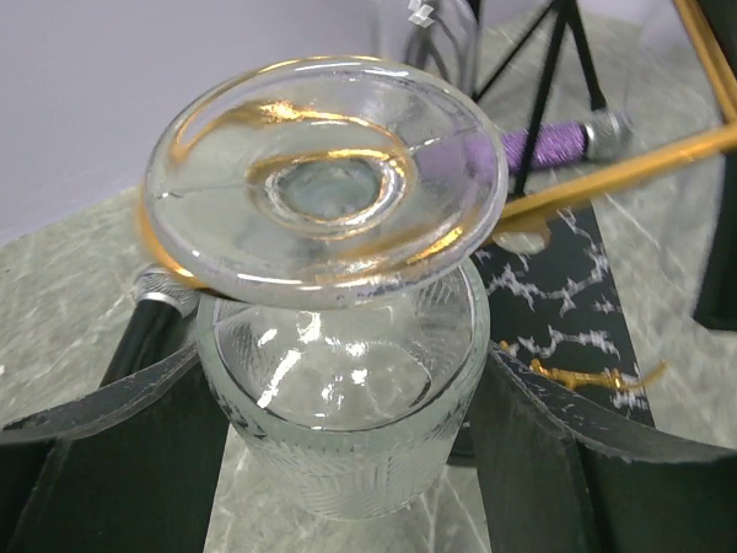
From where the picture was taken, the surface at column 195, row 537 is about 0.11 m away.
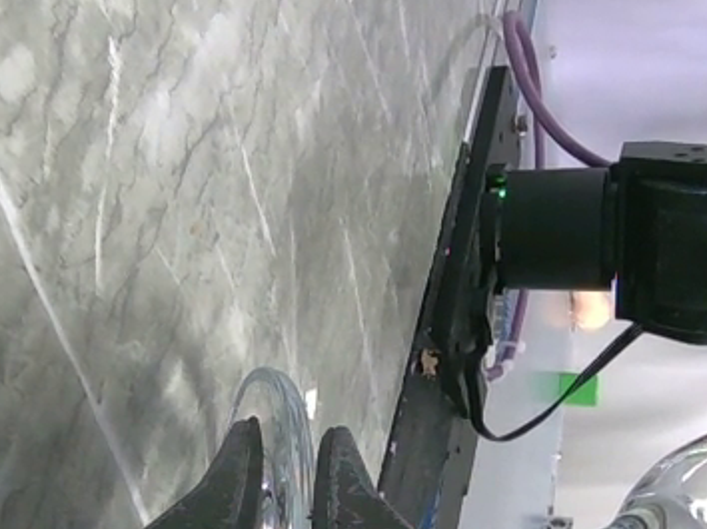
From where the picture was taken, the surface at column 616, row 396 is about 1.16 m away.
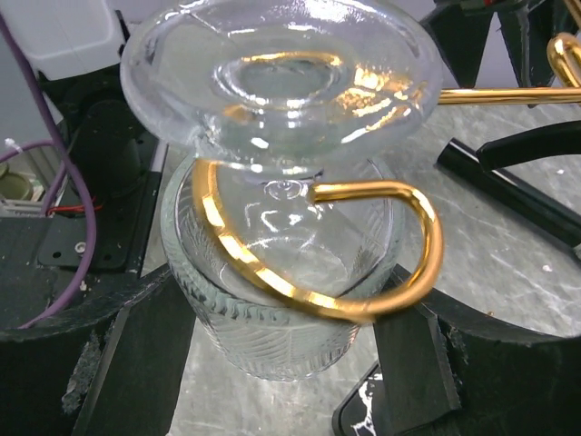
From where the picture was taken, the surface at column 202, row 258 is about 0.09 m away.
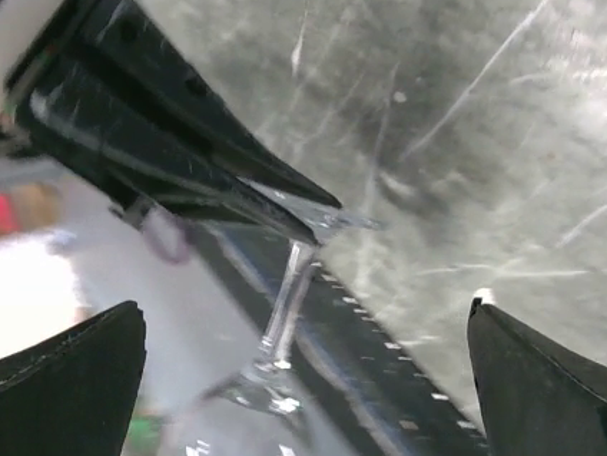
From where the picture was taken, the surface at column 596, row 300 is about 0.22 m away.
